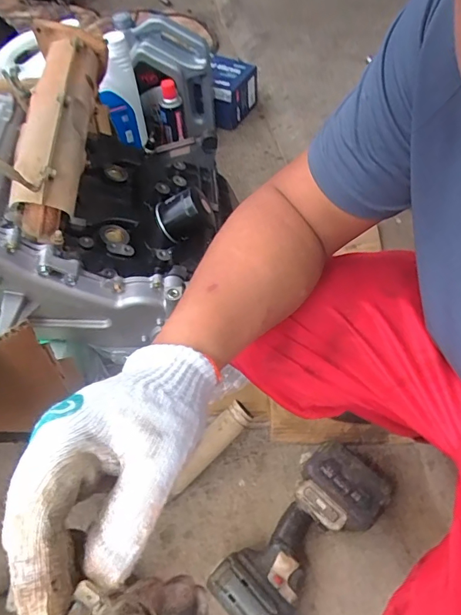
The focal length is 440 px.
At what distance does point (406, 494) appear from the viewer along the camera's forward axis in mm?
692

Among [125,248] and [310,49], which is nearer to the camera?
[125,248]

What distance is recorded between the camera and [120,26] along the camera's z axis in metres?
1.010

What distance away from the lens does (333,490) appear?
637mm

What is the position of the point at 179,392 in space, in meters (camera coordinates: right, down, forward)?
(-0.029, 0.049, 0.253)

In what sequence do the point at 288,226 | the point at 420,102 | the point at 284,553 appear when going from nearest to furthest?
the point at 420,102 → the point at 288,226 → the point at 284,553

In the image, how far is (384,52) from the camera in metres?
0.301

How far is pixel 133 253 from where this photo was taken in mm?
669

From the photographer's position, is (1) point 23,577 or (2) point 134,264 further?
(2) point 134,264

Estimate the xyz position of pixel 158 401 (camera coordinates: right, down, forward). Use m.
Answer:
(-0.039, 0.051, 0.239)

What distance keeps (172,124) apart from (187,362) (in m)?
1.000

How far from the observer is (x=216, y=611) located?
2.021 feet

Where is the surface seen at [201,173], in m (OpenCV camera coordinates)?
(-0.053, -0.244, 0.806)

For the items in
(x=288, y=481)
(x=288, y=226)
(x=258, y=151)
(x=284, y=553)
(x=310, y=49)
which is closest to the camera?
(x=288, y=226)

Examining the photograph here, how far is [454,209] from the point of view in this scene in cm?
29.9

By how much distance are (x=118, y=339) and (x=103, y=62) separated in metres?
0.465

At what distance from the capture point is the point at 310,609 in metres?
0.616

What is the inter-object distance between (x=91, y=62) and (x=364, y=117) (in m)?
0.580

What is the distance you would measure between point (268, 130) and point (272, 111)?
7.9 centimetres

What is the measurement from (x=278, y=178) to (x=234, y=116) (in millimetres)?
944

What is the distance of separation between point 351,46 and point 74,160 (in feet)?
3.971

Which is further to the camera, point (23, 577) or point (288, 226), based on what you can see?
point (288, 226)

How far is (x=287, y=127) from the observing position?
1228 mm
